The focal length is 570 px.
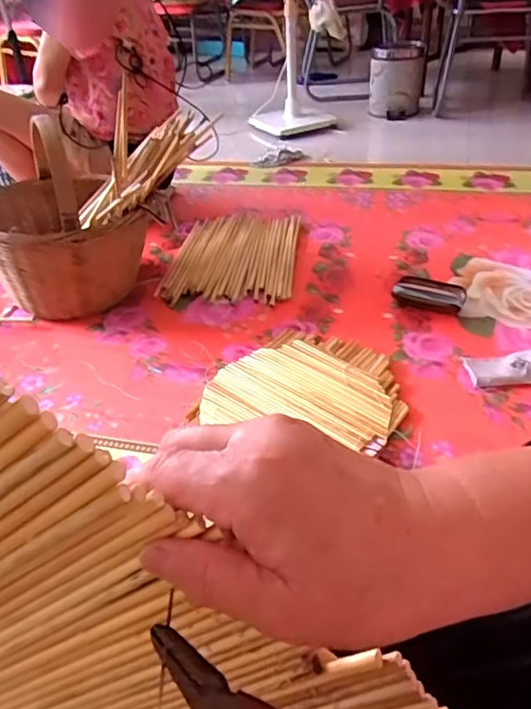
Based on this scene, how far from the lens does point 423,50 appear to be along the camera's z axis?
2.266m

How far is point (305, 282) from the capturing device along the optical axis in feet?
4.665

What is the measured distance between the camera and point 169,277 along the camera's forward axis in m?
1.449

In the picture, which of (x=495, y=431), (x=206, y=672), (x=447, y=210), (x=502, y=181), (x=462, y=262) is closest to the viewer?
(x=206, y=672)

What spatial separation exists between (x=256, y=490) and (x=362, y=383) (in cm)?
92.1

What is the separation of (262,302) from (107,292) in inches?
14.75

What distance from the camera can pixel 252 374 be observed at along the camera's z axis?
112.2cm

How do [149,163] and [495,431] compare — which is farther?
[149,163]

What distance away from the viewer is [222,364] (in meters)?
1.185

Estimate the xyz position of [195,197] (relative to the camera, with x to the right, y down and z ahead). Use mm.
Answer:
(-240, -537, 1902)

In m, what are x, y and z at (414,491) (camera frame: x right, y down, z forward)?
(0.054, 0.050, 0.211)

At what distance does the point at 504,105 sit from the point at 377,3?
723 millimetres

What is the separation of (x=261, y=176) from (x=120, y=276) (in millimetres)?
830

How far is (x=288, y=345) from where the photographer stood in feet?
3.864

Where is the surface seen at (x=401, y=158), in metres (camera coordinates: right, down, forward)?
(0.556, -0.798, 2.291)

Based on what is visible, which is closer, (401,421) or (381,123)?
(401,421)

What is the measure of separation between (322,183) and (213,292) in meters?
0.783

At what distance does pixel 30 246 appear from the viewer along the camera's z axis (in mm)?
1156

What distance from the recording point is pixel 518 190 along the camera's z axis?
181.1 cm

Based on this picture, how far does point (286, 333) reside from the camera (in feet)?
4.114

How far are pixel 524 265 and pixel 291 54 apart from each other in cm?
142.1

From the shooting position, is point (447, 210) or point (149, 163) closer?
point (149, 163)

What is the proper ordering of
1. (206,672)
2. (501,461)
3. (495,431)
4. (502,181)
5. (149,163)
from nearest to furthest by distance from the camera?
(206,672)
(501,461)
(495,431)
(149,163)
(502,181)
